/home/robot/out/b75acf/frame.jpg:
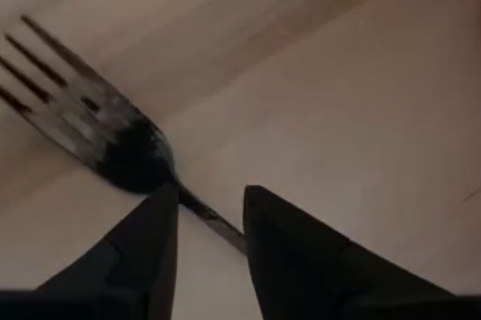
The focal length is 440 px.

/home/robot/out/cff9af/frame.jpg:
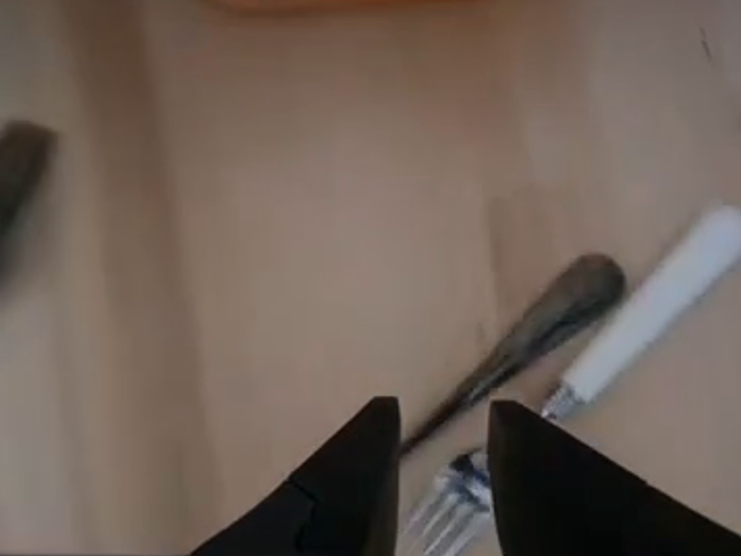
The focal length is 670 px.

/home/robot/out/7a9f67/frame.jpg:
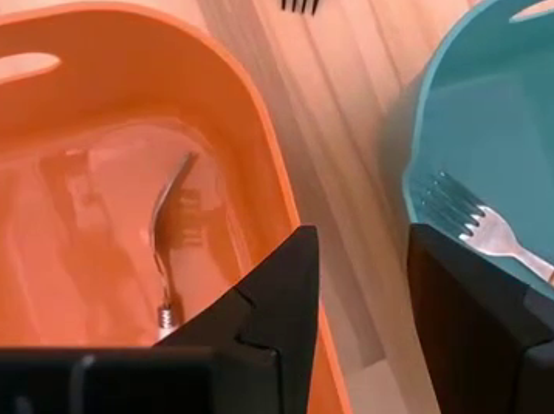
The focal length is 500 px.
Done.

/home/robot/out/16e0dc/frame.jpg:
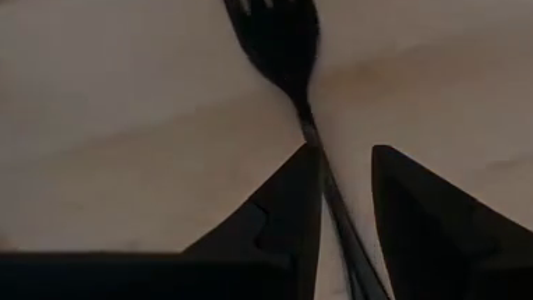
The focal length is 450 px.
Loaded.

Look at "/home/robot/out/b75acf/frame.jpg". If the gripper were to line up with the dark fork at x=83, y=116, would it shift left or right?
left
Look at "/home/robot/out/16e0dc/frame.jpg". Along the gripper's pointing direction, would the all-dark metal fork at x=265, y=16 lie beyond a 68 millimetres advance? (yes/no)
no
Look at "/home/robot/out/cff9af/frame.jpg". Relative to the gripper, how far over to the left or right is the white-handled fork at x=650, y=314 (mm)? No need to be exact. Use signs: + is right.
+77
